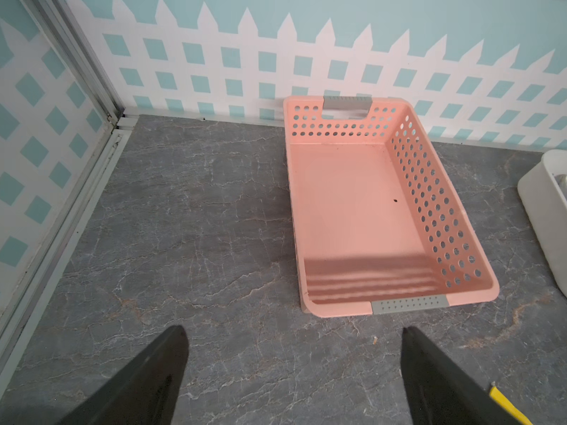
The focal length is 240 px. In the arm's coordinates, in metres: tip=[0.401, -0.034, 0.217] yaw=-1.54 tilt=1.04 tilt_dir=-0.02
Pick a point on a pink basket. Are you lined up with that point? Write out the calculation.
Pink basket: at (388, 247)
Spot straight below the gripper: (272, 359)
Offset right in the image ≈ 0.163 m
Offset up in the image ≈ 0.132 m
Image right, in the arm's axes = (cos(yaw), sin(yaw)) = (cos(-1.54), sin(-1.54)) = (0.031, -1.000)
Image up, in the arm's axes = (-sin(yaw), cos(yaw)) = (1.000, 0.031)
Move = offset right · image right + offset up · image up = 0.163 · (0.031, -1.000) + 0.132 · (1.000, 0.031) = (0.137, -0.159) m
New position = tip + move = (0.401, -0.034) + (0.137, -0.159) = (0.538, -0.193) m
Distance to move = √(0.137² + (-0.159)²) = 0.210 m
Lined up (within 0.02 m)? 0.210 ≥ 0.02, so no
